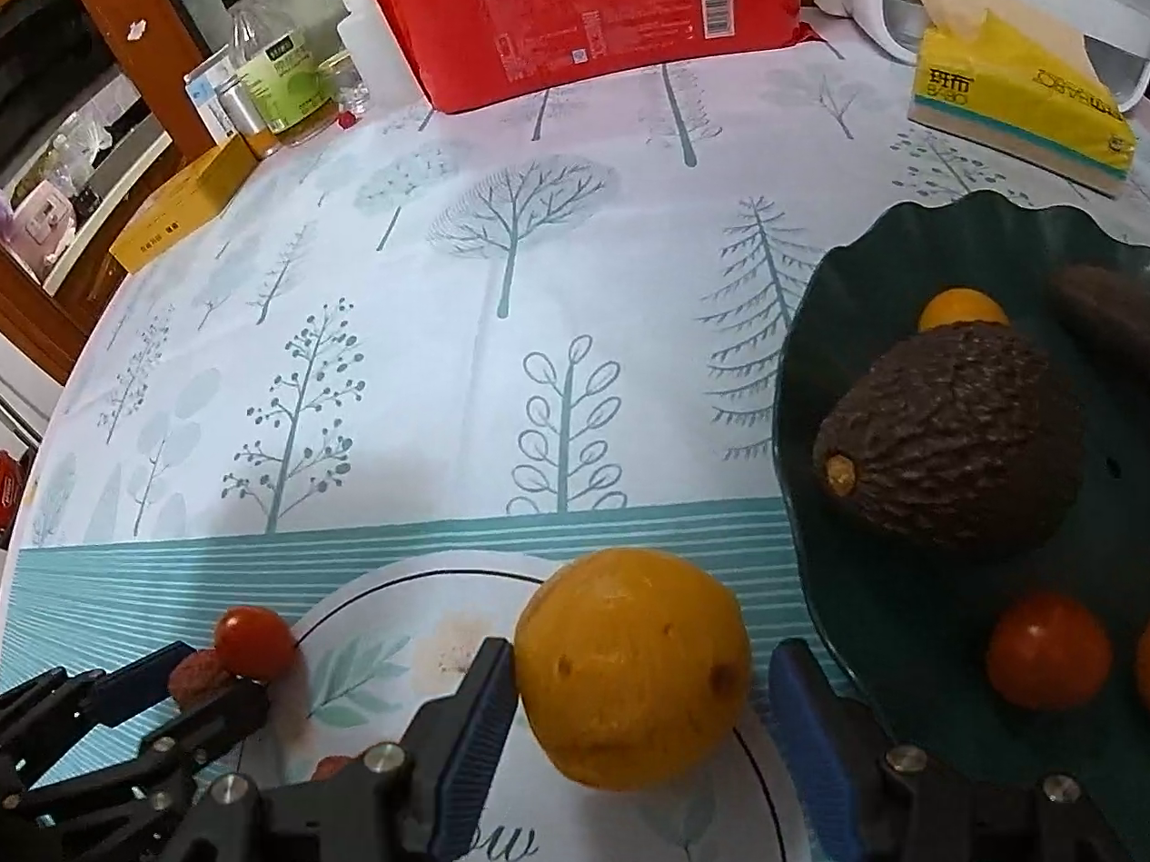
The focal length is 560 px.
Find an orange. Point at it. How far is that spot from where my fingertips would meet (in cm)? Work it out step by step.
Where the fingertips would meet: pixel (648, 656), depth ≈ 12.9 cm
Orange: pixel (633, 668), depth ≈ 10.0 cm
Ahead = object depth − fingertip depth = 10.0 − 12.9 = -2.9 cm
Right of the fingertips ≈ -0.3 cm
Down from the fingertips ≈ -0.6 cm
Distance = √(ahead² + right² + down²) = √((-2.9)² + (-0.3)² + (-0.6)²) = 3.0 cm
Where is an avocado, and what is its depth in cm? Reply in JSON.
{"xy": [951, 443], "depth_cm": 10.1}
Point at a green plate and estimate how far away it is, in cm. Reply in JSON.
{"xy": [824, 389], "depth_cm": 14.5}
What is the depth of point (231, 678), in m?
0.14
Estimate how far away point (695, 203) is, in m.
0.22
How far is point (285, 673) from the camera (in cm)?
16.1
